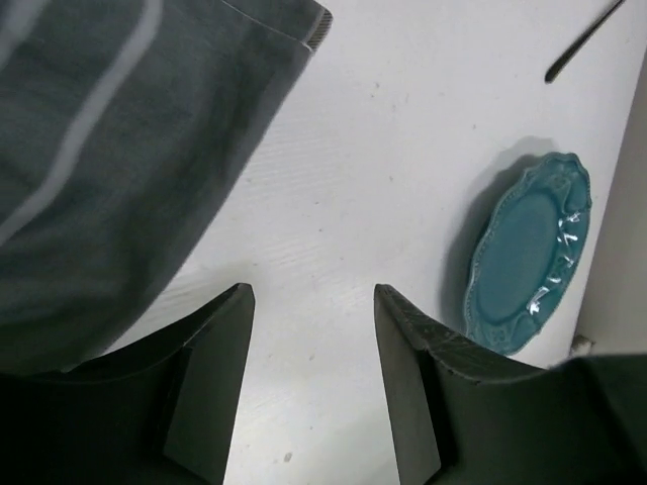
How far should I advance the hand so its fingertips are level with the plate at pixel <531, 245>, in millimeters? 167 mm
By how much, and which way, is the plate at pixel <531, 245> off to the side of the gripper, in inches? 8.3 in right
